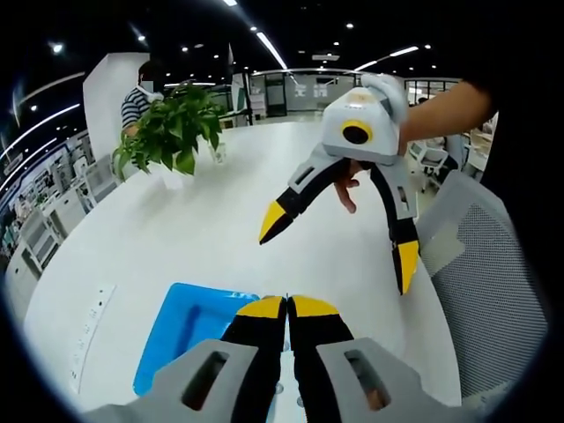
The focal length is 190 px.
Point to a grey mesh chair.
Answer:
(493,292)

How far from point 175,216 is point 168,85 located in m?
5.40

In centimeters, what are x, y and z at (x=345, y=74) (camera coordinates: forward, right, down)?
(457.1, 189.2, -443.7)

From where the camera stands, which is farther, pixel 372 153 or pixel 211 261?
pixel 211 261

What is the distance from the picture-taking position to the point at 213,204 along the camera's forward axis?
453 millimetres

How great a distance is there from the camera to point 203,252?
0.32m

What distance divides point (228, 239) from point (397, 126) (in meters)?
0.32

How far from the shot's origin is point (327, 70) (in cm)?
457.0

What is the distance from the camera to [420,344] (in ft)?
0.48

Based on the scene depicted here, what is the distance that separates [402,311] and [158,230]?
51.4 centimetres

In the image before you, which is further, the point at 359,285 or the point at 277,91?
the point at 277,91

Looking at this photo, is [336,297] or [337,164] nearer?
[337,164]

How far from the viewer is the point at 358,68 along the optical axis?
4292 millimetres

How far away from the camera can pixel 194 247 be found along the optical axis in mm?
328

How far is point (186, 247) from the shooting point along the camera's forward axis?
1.076 ft

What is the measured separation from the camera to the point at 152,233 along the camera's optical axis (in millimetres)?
366

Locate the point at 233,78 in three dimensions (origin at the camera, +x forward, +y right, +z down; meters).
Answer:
(1.543, -0.550, -1.409)

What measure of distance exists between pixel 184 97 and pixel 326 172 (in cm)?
52.8
